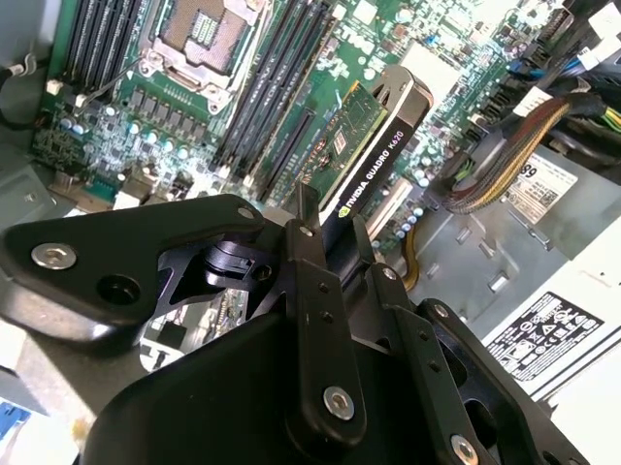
estimated depth of the gpu at (374, 156): 15.0cm.
depth reading for the surface at (558, 440): 8.3cm.
camera range to the surface at (319, 120): 30.9cm.
distance from camera to the surface at (615, 213): 20.2cm.
the surface at (578, 142) depth from viewpoint: 24.5cm.
less depth (the surface at (158, 442) vs the surface at (535, 173)): The surface at (158, 442).
Distance (the gpu at (374, 156), the surface at (615, 213)): 14.9cm.
